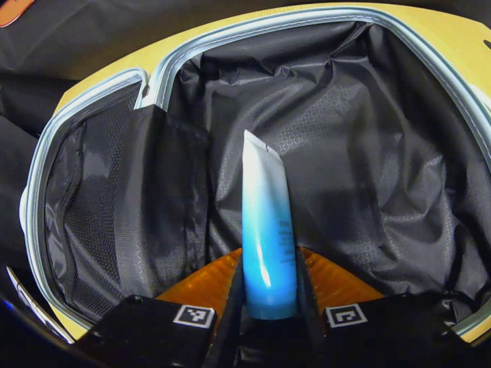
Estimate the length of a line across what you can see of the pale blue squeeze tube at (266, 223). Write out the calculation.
Physical span ≈ 3.0 cm
Opposite edges: (241, 225), (291, 223)
Span in the image = √((291 - 241)² + (225 - 223)²) = 50 px
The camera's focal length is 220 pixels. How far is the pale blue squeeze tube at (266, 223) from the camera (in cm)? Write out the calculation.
Distance from the camera = focal length · physical span / span in the image = 220 · 3.0 / 50 = 13.2 cm
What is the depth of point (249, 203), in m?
0.13
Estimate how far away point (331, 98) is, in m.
0.20
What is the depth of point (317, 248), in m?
0.15
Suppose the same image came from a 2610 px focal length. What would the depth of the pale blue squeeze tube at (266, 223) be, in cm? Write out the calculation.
Distance from the camera = focal length · physical span / span in the image = 2610 · 3.0 / 50 = 156.6 cm
